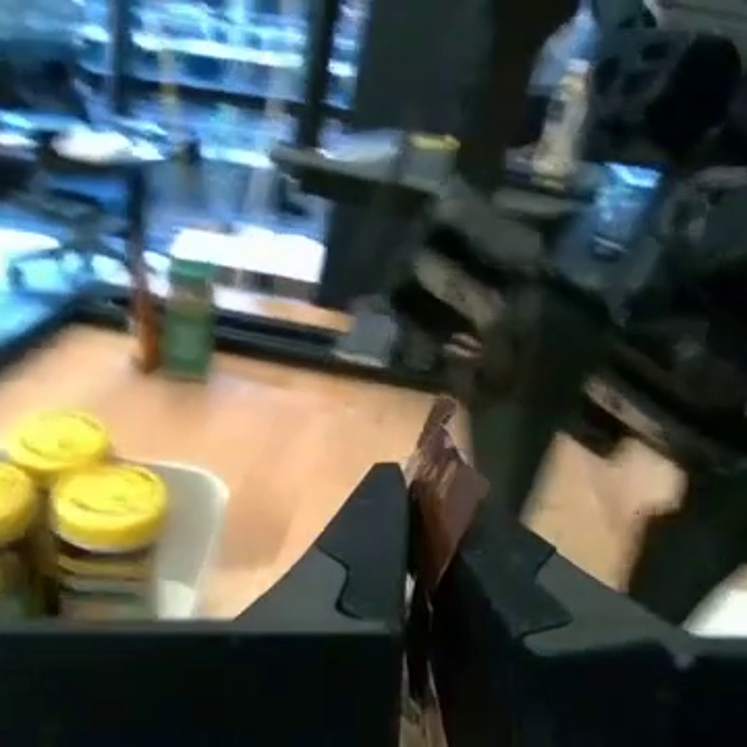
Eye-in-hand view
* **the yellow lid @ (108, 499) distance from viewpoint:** 290 mm.
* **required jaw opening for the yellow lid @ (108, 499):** 47 mm.
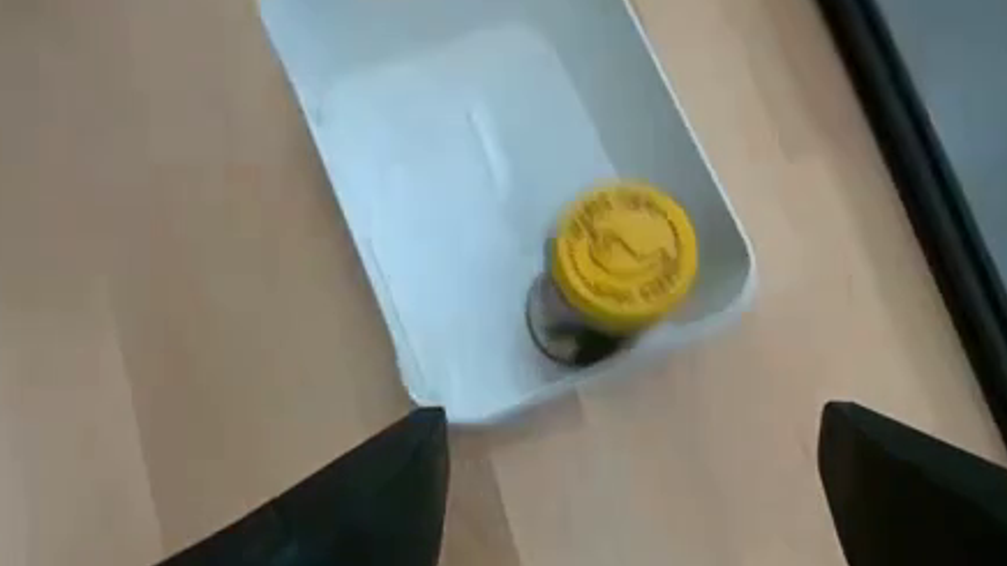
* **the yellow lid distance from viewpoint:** 246 mm.
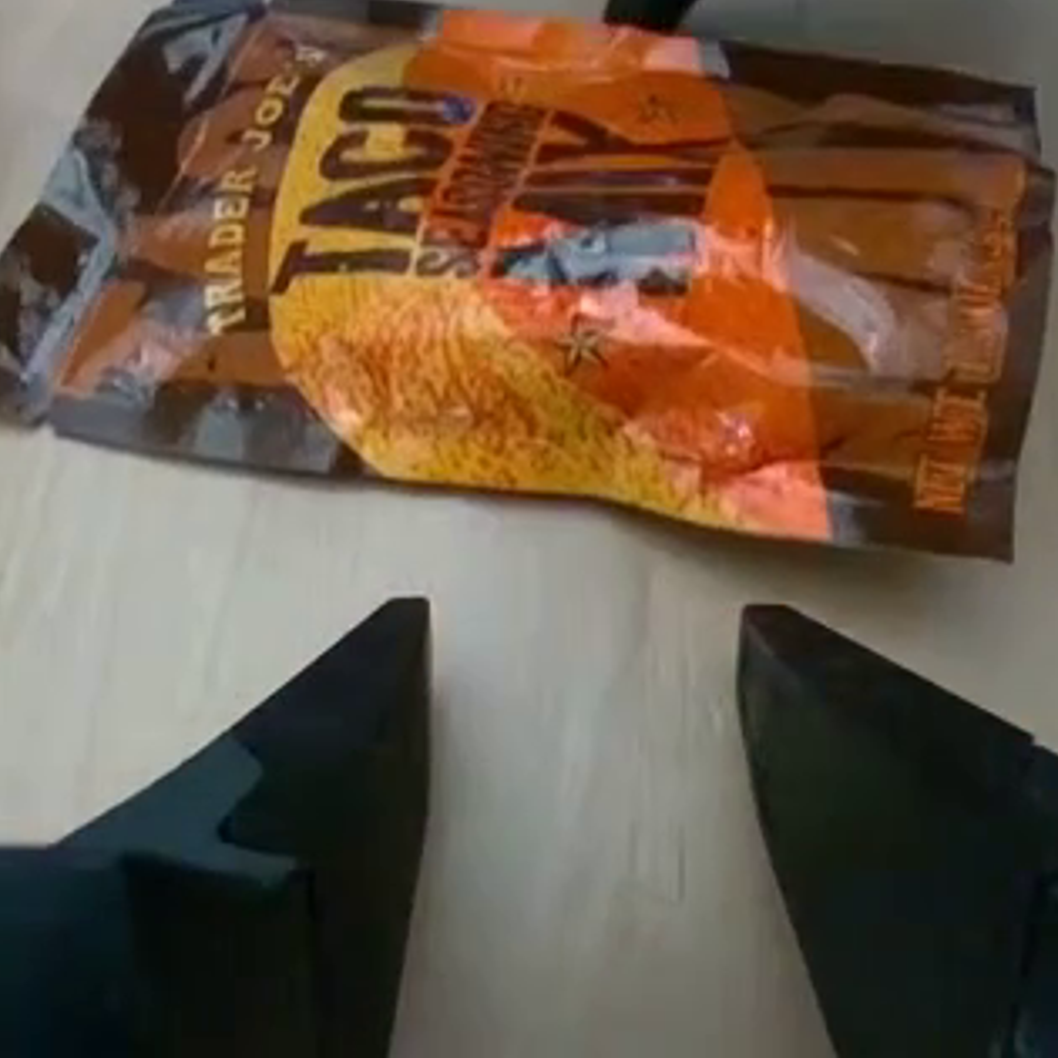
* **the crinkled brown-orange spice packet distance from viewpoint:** 129 mm.
